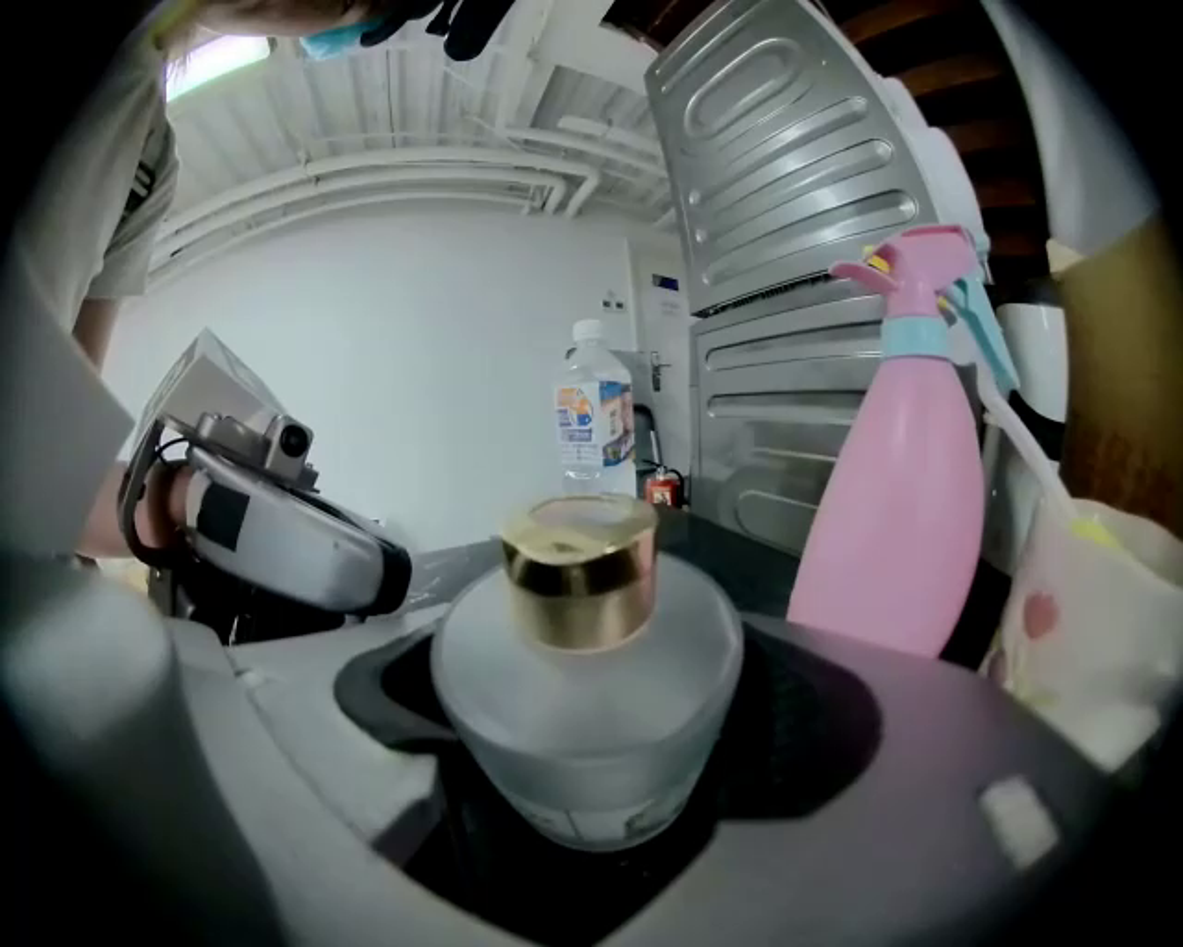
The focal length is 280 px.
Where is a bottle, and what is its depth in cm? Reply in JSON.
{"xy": [594, 393], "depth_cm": 23.0}
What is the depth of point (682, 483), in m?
1.041
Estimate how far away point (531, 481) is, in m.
1.907
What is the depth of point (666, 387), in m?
2.298
